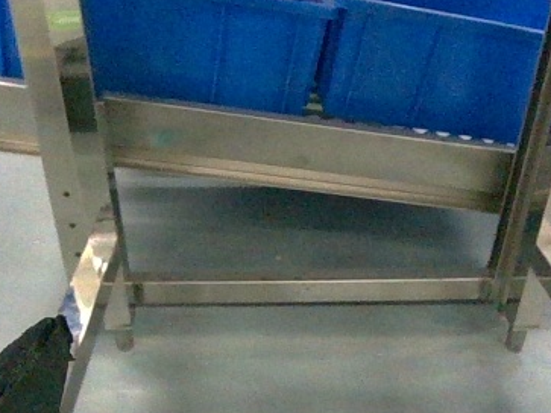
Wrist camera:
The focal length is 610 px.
farthest of pixel (44, 26) and pixel (270, 135) = pixel (270, 135)
farthest of pixel (113, 202) and pixel (44, 308) = pixel (44, 308)
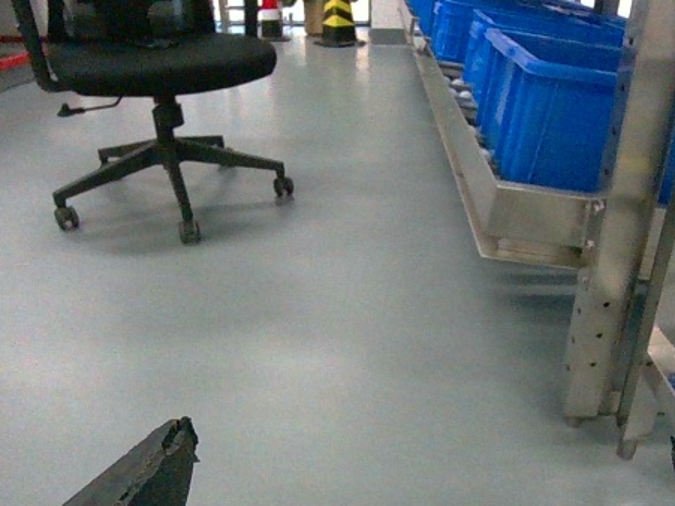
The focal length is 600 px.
farthest of pixel (165, 125) and the steel rack at (636, 183) = pixel (165, 125)
farthest of pixel (123, 210) and pixel (502, 186) = pixel (123, 210)
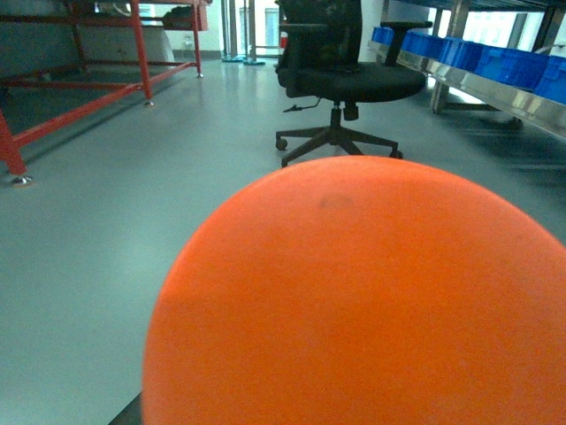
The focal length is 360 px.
farthest of pixel (515, 66) and the orange capacitor at (363, 300) = pixel (515, 66)
farthest of pixel (447, 389) and pixel (378, 186) = pixel (378, 186)
